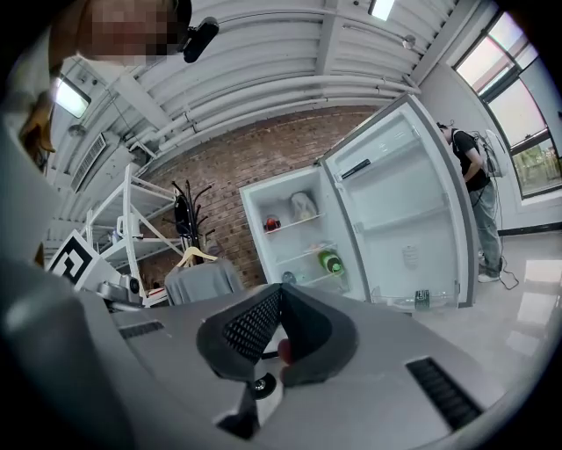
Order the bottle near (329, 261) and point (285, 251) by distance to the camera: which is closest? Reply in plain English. The nearer to the camera, of the bottle near (329, 261) and point (285, 251), is the bottle near (329, 261).
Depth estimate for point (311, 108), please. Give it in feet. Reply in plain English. In camera coordinates, point (311, 108) has a depth of 4.5 ft.
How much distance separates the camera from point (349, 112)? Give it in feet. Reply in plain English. The range from the camera to point (349, 112) is 4.4 ft.
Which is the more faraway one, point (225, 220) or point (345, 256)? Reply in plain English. Between point (225, 220) and point (345, 256), the object deeper in the scene is point (225, 220).
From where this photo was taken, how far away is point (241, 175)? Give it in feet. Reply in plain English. Along the camera's viewing axis, point (241, 175) is 4.2 ft out.
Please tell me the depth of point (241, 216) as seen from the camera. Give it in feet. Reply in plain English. Looking through the camera, point (241, 216) is about 4.1 ft away.
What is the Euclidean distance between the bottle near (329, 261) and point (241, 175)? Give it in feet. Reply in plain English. From the bottle near (329, 261) to point (241, 175) it is 3.7 ft.
